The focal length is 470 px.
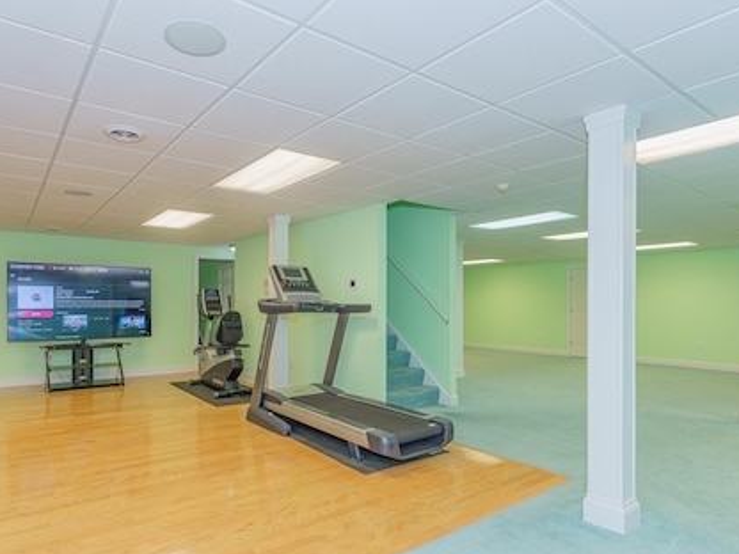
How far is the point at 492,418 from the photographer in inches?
209

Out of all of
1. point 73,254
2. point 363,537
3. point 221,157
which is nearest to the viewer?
point 363,537

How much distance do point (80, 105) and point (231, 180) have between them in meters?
1.73

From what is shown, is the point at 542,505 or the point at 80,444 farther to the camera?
the point at 80,444

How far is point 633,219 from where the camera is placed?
2965 millimetres

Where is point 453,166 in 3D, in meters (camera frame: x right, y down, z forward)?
(0.64, -0.88, 3.94)

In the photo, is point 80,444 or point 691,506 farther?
point 80,444

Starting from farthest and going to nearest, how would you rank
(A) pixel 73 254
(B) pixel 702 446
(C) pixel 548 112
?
(A) pixel 73 254 → (B) pixel 702 446 → (C) pixel 548 112

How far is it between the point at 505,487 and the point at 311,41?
3.01 meters

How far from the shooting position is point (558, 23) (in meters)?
2.06

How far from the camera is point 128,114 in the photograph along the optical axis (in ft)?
8.73

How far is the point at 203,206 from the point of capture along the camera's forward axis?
517 cm

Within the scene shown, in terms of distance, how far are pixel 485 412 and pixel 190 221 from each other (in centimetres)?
446

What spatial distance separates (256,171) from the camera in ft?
13.4

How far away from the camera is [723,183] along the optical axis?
4758mm

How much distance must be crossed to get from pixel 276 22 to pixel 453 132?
158cm

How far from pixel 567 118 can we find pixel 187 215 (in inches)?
175

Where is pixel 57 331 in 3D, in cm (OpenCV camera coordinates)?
(-474, 82, 647)

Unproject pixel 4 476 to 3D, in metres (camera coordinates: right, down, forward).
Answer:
(-2.65, 1.45, 2.97)

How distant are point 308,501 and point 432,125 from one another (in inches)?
98.7

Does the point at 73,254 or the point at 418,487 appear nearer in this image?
the point at 418,487

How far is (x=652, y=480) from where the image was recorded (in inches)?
141

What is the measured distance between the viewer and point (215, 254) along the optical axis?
8.79 metres
